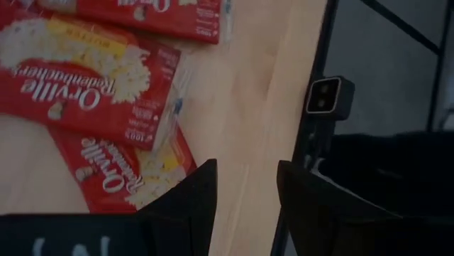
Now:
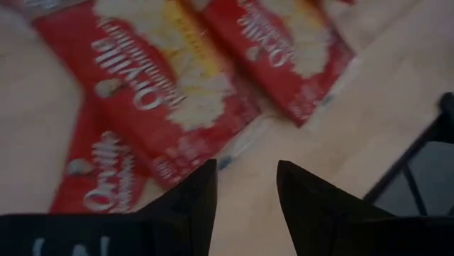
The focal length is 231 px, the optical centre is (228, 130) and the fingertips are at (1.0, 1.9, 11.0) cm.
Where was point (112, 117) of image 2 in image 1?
[76, 128]
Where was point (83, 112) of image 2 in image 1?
[55, 137]
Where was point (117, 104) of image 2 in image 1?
[71, 117]
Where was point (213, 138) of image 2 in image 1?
[156, 94]
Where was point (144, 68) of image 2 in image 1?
[70, 81]
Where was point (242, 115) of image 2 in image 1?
[167, 64]
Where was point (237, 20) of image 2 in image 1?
out of view
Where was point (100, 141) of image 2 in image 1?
[84, 148]
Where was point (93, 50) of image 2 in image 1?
[25, 93]
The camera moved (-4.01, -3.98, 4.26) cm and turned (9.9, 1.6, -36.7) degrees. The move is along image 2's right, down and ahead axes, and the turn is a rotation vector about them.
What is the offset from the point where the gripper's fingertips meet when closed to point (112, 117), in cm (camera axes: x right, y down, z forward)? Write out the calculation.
Same point in image 1: (76, 128)
Lens distortion: small
With the camera's turn undone = (76, 128) rotated by (-9.9, -1.6, 36.7) degrees = (90, 73)
Disparity in y = 73 − 117 = -44 px
Pixels from centre = 73 − 130 = -57 px
Depth = (focal length × move down − pixels from centre × move ahead) ÷ disparity = (231 × (-3.98) − (-57) × 4.26) ÷ (-44) = (-919.38 − (-242.82)) ÷ (-44) = -676.56 ÷ (-44) = 15.4 cm
Right of the camera = (x − centre x) × depth ÷ focal length = (112 − 228) × 15.4 ÷ 231 = -7.7 cm
Down from the camera = (y − centre y) × depth ÷ focal length = (117 − 130) × 15.4 ÷ 231 = -0.9 cm
From the fingertips = (right, down, depth) − fingertips = (-7.7, -0.9, 15.4) − (1.0, 1.9, 11.0) = (-8.7, -2.8, 4.4) cm
Is that point where the fingertips would close? no
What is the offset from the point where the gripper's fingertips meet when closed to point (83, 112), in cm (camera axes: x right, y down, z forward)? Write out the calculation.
Same point in image 1: (55, 137)
Lens distortion: small
With the camera's turn undone = (55, 137) rotated by (-9.9, -1.6, 36.7) degrees = (67, 67)
Disparity in y = 67 − 112 = -45 px
Pixels from centre = 67 − 130 = -63 px
Depth = (focal length × move down − pixels from centre × move ahead) ÷ disparity = (231 × (-3.98) − (-63) × 4.26) ÷ (-45) = (-919.38 − (-268.38)) ÷ (-45) = -651 ÷ (-45) = 14.5 cm
Right of the camera ≈ -9.3 cm
Down from the camera ≈ -1.1 cm
From the fingertips = (right, down, depth) − fingertips = (-9.3, -1.1, 14.5) − (1.0, 1.9, 11.0) = (-10.3, -3.0, 3.5) cm
Is that point where the fingertips would close? no
